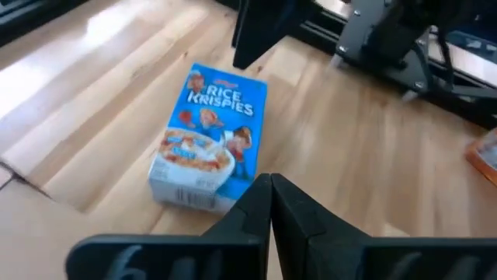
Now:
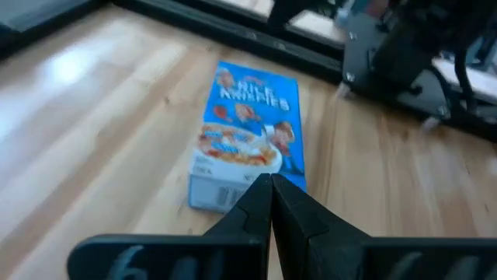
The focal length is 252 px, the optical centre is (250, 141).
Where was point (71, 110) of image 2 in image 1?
[114, 54]
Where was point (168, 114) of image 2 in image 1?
[186, 65]
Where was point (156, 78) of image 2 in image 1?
[180, 35]
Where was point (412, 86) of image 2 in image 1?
[400, 61]
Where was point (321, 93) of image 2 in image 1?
[317, 62]
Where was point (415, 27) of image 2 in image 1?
[407, 9]
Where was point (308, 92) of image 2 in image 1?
[305, 59]
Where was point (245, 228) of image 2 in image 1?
on the gripper
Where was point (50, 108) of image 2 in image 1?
[100, 50]
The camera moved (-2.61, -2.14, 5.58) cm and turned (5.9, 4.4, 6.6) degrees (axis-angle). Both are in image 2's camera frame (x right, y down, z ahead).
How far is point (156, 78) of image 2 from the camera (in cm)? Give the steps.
Match in image 1: (180, 35)
Lens distortion: small
Without the rotation = (180, 35) rotated by (-5.9, -4.4, -6.6) degrees = (151, 72)
Disparity in y = 72 − 78 = -6 px, too small to triangulate
Depth by eye ≈ 23.0 cm
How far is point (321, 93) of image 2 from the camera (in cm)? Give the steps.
Match in image 1: (317, 62)
Lens distortion: small
Without the rotation = (317, 62) rotated by (-5.9, -4.4, -6.6) degrees = (288, 85)
Disparity in x = 288 − 321 = -33 px
Pixels from centre = 288 − 250 = 38 px
Depth = (focal length × move right − pixels from centre × move ahead) ÷ disparity = (252 × (-2.61) − 38 × 5.58) ÷ (-33) = (-657.72 − 212.04) ÷ (-33) = -869.76 ÷ (-33) = 26.4 cm
